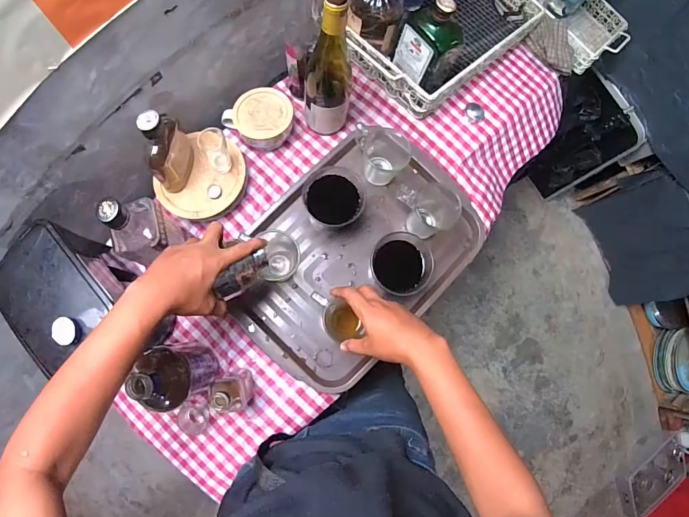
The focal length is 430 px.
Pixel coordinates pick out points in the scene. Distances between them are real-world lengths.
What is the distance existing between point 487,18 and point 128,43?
2.345 feet

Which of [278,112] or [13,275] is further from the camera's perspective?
[278,112]

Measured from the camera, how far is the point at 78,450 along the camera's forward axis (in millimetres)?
307

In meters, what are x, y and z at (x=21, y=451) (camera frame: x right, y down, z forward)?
(-0.282, 0.161, 0.264)

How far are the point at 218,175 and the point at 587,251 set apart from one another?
1462mm

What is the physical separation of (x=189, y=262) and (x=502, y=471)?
40.7 cm

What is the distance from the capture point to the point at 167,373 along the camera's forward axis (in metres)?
0.48

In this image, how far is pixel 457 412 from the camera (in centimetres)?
43.1

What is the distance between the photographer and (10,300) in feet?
1.37

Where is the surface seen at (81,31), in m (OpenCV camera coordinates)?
(-0.276, -0.262, 0.352)

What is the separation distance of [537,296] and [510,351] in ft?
0.76

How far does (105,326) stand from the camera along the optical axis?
14.79 inches

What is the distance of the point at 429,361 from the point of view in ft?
1.56

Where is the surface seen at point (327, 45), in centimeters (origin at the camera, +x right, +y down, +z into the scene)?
(-1.8, -29.3, 53.2)

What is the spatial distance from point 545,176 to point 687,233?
558mm

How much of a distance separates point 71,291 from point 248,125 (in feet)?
1.27

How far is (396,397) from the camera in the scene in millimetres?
708

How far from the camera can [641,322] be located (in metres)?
1.47

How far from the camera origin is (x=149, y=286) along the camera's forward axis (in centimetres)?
41.3
